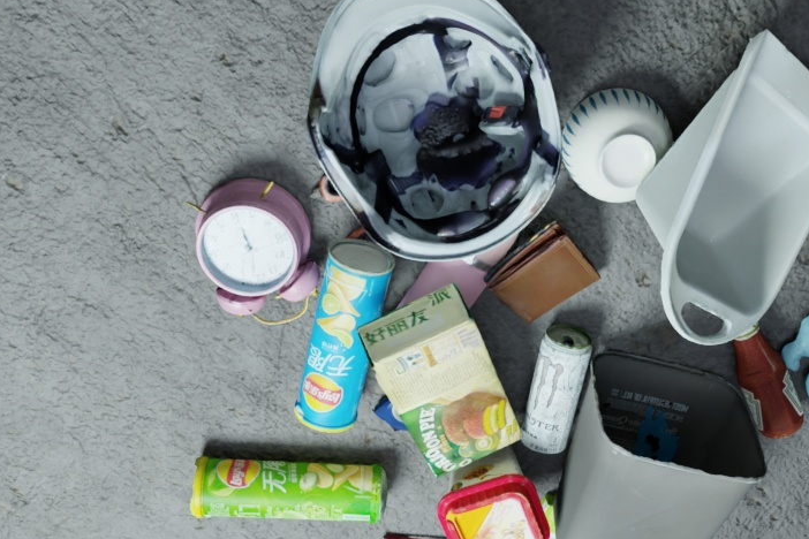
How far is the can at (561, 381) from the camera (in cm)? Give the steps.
Edges: (571, 325), (540, 453)
Real size across the line of sight ≈ 15.2 cm
Apparent size = √((571 - 540)² + (453 - 325)²) = 132 px
Focal length ≈ 1060 px
Distance from the camera = focal length × real size / apparent size = 1060 × 15.2 / 132 = 122.1 cm
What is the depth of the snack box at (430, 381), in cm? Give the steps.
Edges: (406, 305), (478, 460)
Real size across the line of sight ≈ 18.6 cm
Apparent size = √((478 - 406)² + (460 - 305)²) = 171 px
Distance from the camera = focal length × real size / apparent size = 1060 × 18.6 / 171 = 115.3 cm
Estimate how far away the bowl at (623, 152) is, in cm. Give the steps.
Edges: (645, 94), (581, 189)
Real size across the line of sight ≈ 11.8 cm
Apparent size = √((645 - 581)² + (189 - 94)²) = 115 px
Distance from the camera = focal length × real size / apparent size = 1060 × 11.8 / 115 = 108.8 cm
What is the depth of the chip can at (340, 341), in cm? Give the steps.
Edges: (366, 240), (318, 431)
Real size across the line of sight ≈ 21.3 cm
Apparent size = √((366 - 318)² + (431 - 240)²) = 197 px
Distance from the camera = focal length × real size / apparent size = 1060 × 21.3 / 197 = 114.6 cm
